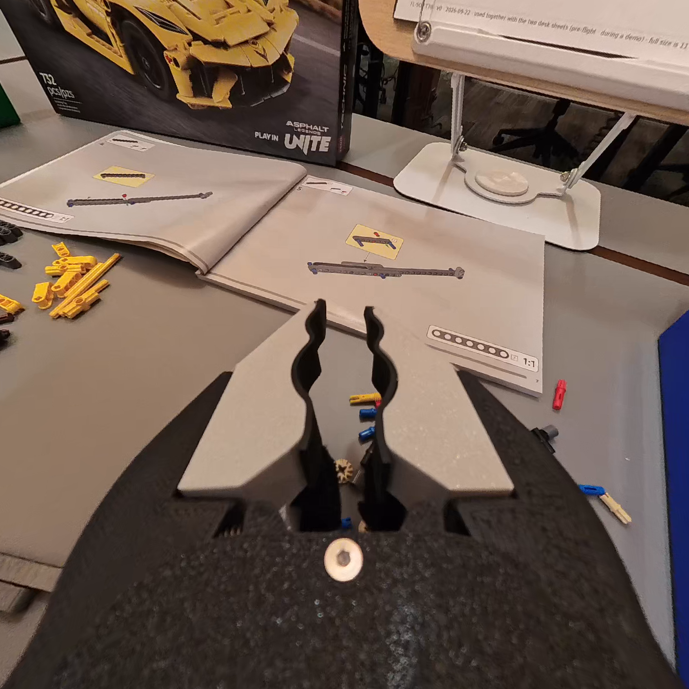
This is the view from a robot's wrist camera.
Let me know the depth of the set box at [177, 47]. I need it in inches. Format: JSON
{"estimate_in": 13.0}
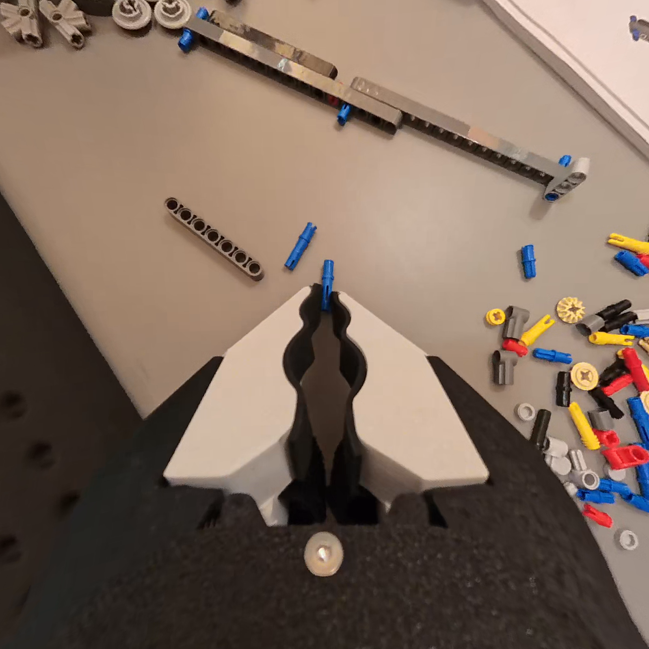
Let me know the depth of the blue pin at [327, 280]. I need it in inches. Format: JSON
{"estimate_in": 5.9}
